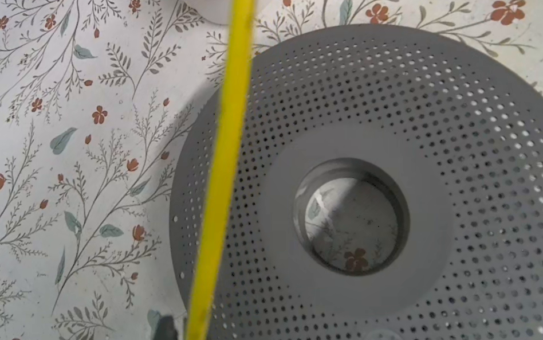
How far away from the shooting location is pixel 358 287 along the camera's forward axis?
20.9 centimetres

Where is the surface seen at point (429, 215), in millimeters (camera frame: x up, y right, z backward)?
(-18, 70, -209)

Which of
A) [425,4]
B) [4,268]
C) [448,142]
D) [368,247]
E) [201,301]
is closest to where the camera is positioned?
[201,301]

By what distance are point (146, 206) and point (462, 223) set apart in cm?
21.1

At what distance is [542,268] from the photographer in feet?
0.653

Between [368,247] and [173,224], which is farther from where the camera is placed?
[368,247]

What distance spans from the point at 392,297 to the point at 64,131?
0.961 feet

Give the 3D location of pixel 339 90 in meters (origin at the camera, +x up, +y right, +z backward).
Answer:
(0.042, 0.035, -0.226)

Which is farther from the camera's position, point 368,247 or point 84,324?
point 84,324

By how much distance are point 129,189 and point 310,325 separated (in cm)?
17.9

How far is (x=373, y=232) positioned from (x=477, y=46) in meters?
0.133

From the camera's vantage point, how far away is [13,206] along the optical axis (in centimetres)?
33.1

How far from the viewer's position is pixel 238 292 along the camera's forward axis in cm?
21.7

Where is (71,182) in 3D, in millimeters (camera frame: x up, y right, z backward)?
(-12, -181, -324)

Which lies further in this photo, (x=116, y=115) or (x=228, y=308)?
(x=116, y=115)

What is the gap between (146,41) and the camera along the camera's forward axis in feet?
1.095

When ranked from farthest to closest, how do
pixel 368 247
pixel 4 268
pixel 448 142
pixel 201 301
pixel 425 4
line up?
pixel 4 268 → pixel 425 4 → pixel 368 247 → pixel 448 142 → pixel 201 301

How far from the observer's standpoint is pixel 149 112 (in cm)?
32.0

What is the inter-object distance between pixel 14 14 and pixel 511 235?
18.57 inches

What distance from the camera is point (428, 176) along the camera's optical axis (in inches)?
8.32

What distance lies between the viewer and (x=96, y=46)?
0.345m

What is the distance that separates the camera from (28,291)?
0.313m

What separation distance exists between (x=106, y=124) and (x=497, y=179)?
0.278 m
